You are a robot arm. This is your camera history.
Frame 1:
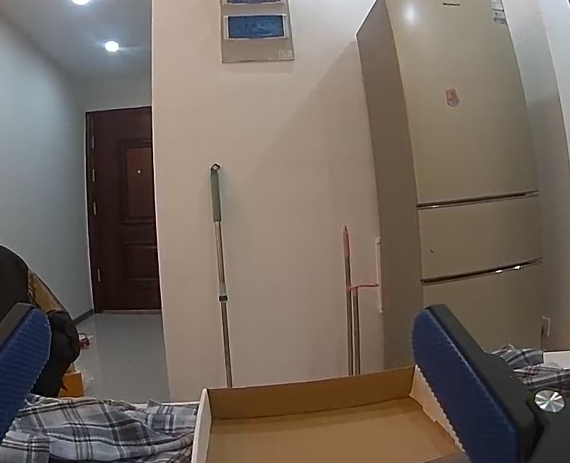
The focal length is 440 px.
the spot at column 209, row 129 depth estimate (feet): 5.9
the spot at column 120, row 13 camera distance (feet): 8.8
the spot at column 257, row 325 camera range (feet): 6.0
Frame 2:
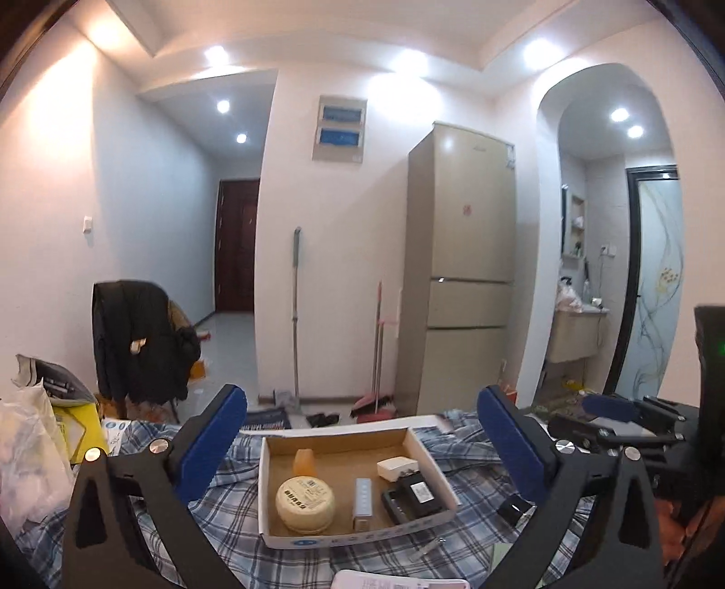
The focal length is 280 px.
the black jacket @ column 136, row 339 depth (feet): 3.5
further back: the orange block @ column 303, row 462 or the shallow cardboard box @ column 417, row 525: orange block
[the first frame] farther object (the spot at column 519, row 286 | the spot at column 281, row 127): spot at column 281, row 127
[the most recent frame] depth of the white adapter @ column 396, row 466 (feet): 1.1
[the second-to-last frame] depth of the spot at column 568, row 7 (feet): 5.0
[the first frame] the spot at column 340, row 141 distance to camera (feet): 6.1
